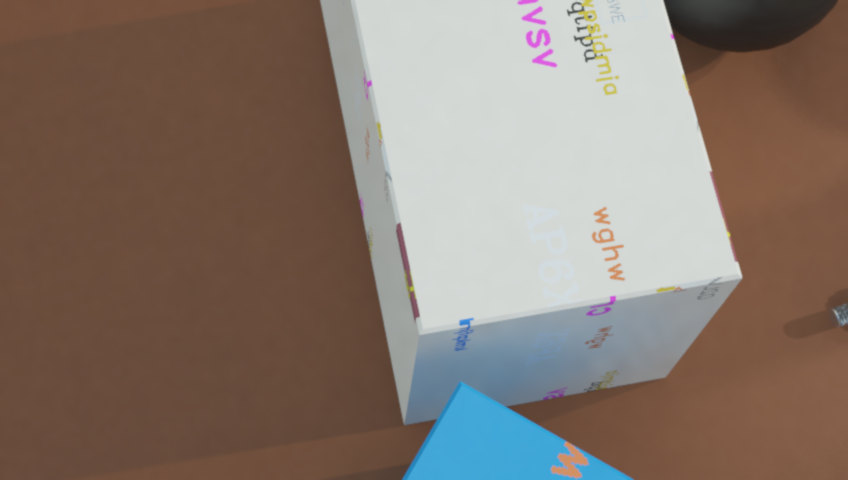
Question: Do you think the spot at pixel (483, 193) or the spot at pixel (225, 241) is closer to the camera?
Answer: The spot at pixel (483, 193)

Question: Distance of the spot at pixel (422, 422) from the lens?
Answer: Around 355 mm

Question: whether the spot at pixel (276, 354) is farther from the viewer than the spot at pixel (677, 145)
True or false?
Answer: True

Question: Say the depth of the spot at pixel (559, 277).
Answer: Around 290 mm

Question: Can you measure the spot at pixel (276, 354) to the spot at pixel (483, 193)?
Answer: Around 88 mm

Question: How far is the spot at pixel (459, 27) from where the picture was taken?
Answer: Around 308 mm

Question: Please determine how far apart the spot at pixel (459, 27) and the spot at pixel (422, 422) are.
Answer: Around 100 mm

